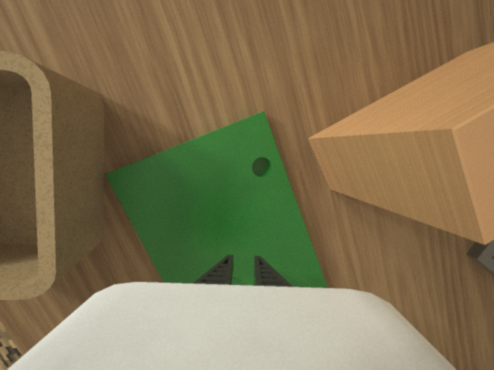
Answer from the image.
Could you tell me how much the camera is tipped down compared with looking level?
roughly 77 deg
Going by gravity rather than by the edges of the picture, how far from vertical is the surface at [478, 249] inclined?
roughly 0 deg
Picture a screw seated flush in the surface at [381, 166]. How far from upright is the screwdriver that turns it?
roughly 90 deg
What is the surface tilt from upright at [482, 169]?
roughly 90 deg
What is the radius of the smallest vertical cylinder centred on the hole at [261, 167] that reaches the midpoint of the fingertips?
roughly 0.07 m
